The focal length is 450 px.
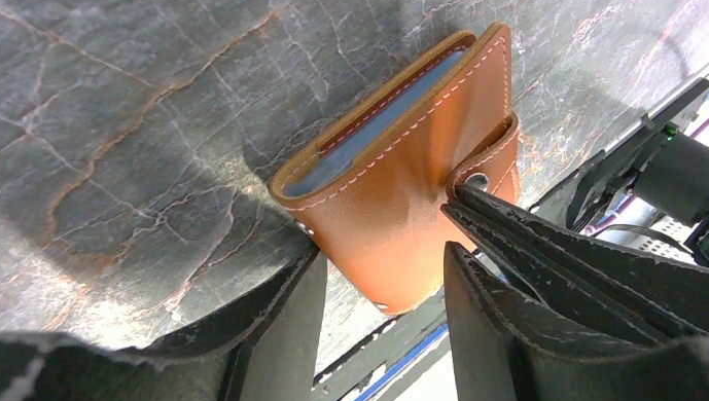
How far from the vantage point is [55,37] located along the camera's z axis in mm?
71

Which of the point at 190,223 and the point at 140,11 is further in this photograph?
the point at 190,223

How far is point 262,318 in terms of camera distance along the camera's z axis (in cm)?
8.5

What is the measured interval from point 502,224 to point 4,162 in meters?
0.11

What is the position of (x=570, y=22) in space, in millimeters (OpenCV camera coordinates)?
(85, -70, 166)

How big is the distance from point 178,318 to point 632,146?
334 mm

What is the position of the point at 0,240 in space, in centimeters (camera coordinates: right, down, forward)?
(-6.4, 0.7, 8.5)

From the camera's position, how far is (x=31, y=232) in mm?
88

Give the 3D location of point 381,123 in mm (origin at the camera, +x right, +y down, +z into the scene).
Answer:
(7, -20, 117)

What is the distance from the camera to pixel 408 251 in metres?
0.15

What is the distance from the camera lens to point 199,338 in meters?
0.07

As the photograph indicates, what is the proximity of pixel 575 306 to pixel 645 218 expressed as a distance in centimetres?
36.5

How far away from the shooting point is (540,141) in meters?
0.22

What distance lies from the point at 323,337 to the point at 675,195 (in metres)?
0.30

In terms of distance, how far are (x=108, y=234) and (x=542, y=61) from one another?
0.525ft

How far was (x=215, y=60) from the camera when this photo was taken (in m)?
0.09

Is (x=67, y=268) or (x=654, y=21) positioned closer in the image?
(x=67, y=268)

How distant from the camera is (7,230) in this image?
0.09 m

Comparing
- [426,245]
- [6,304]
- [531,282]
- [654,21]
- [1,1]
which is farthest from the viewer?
[654,21]

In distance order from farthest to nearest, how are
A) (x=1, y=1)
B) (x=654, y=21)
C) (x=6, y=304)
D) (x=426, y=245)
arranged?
(x=654, y=21) → (x=426, y=245) → (x=6, y=304) → (x=1, y=1)

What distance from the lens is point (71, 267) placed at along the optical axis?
9.8 cm

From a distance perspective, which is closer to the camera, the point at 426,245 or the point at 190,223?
the point at 190,223

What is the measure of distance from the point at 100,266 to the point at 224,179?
0.107 feet
